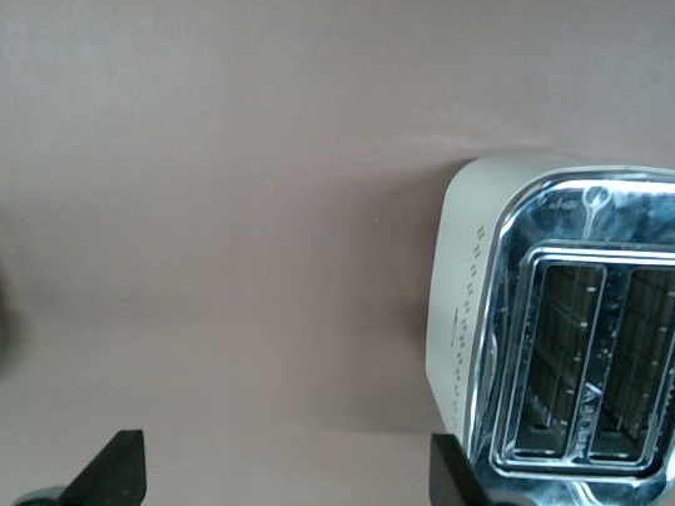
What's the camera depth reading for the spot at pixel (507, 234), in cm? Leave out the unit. 29.4
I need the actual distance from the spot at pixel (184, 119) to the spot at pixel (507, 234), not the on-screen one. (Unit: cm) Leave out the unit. 31.1
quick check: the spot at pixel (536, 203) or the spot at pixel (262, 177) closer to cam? spot at pixel (536, 203)
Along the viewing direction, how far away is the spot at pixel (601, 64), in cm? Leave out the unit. 44.3
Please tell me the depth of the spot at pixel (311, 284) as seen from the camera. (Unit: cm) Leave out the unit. 49.1
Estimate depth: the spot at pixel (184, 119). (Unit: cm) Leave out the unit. 45.0
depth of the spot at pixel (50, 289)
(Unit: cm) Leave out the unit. 49.0
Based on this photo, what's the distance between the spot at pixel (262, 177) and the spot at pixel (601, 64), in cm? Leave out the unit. 32.4
